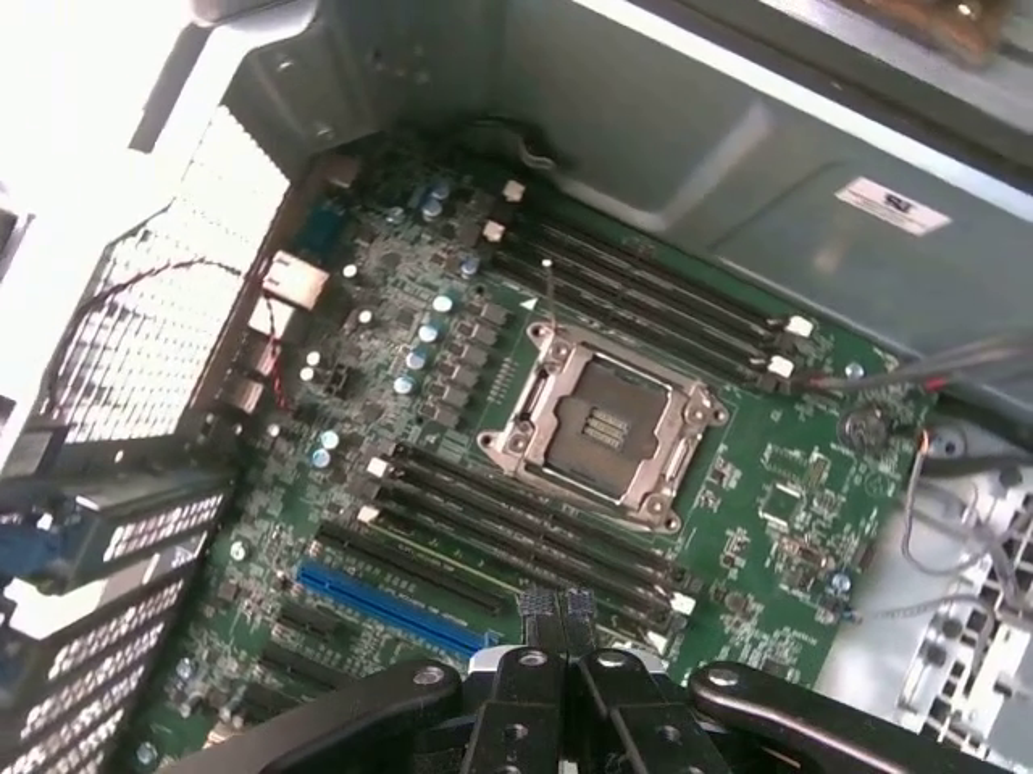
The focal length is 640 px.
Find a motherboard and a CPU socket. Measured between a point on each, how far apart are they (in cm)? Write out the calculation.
Motherboard: pixel (539, 399), depth ~ 29.3 cm
CPU socket: pixel (607, 426), depth ~ 29.7 cm
Offset across the image ~ 3.4 cm
Depth offset = 29.7 - 29.3 = 0.4 cm
Straight-line distance = sqrt(offset across the image**2 + depth offset**2) = sqrt(3.4**2 + 0.4**2) = 3.4 cm
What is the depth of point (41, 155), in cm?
30.3
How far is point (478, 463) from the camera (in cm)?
29.6
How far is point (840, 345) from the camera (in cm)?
30.6
